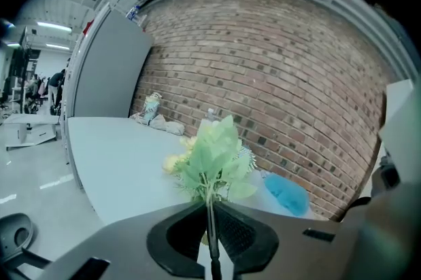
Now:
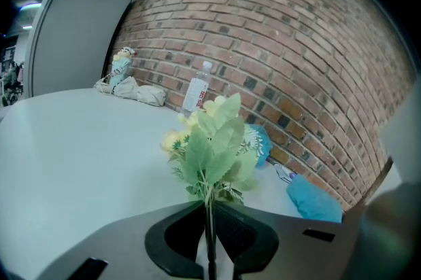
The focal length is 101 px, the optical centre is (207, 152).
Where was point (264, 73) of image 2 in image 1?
[246, 111]
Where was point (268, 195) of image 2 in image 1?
[247, 182]
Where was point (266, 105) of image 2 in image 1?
[249, 131]
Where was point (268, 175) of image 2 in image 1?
[251, 175]
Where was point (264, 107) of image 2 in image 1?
[247, 133]
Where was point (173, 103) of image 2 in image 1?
[189, 133]
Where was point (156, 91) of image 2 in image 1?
[179, 126]
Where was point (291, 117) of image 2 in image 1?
[267, 137]
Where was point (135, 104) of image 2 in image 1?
[163, 133]
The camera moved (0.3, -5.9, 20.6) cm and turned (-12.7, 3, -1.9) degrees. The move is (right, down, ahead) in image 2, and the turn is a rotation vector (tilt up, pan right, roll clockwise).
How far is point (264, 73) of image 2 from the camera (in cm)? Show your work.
Same point in image 1: (246, 111)
Lens distortion: too large to triangulate
Depth by eye ≈ 27.8 cm
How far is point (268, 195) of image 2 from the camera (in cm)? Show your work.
Same point in image 1: (247, 182)
Lens distortion: too large to triangulate
Depth by eye ≈ 19.4 cm
